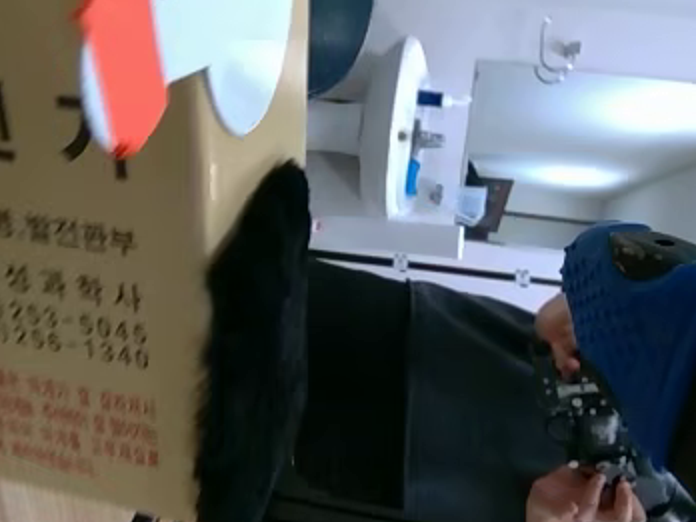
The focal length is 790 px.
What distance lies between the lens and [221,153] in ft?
0.60

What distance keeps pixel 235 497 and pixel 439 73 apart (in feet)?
9.37

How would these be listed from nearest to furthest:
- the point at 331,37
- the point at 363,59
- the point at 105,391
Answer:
the point at 105,391 < the point at 331,37 < the point at 363,59

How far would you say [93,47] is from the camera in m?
0.11

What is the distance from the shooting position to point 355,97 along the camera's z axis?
2.85 meters

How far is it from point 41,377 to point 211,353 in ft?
0.19

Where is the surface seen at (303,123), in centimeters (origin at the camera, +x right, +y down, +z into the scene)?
(-1.5, -4.5, 25.6)

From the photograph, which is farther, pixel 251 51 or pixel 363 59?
pixel 363 59

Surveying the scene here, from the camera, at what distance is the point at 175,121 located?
16.5cm

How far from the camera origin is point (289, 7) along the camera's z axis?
21.3cm

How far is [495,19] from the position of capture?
288.5cm

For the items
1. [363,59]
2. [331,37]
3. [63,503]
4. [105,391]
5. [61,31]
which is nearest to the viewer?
[61,31]

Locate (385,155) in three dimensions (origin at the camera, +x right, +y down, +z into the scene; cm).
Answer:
(12.1, -35.4, 261.0)

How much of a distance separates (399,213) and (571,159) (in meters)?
1.00

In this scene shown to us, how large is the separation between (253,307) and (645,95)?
9.674 feet

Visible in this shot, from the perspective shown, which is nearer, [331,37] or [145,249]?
[145,249]

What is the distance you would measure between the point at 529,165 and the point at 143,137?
3434 millimetres

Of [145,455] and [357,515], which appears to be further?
[357,515]

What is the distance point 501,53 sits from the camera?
9.493ft

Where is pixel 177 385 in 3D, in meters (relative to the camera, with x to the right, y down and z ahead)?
(-0.045, 0.032, 0.205)

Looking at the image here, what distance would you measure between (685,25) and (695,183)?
25.29 inches

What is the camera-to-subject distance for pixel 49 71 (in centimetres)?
16.4

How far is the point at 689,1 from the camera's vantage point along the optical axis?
2.65m
